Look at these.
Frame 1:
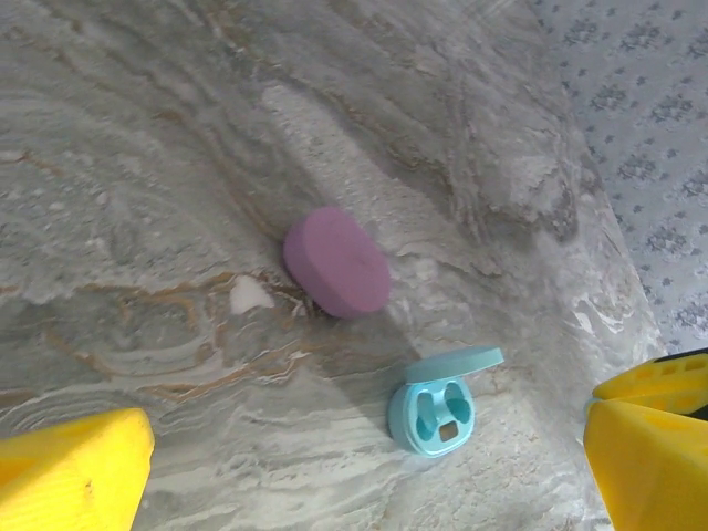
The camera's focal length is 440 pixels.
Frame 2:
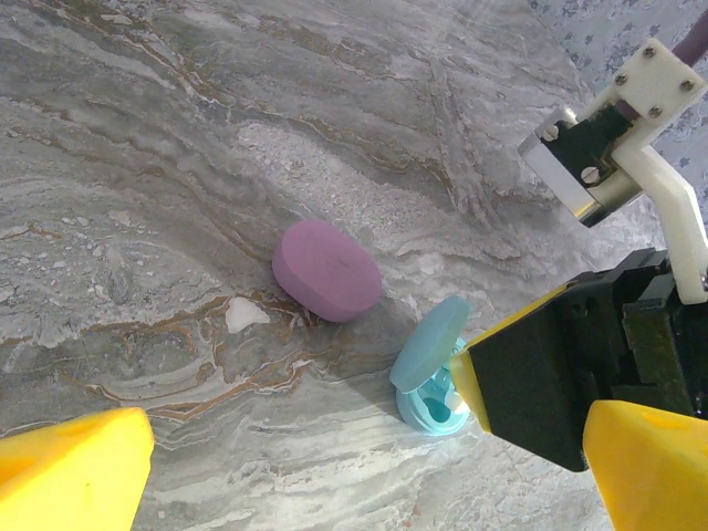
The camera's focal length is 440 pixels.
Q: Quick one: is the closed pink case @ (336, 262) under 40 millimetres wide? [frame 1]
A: No.
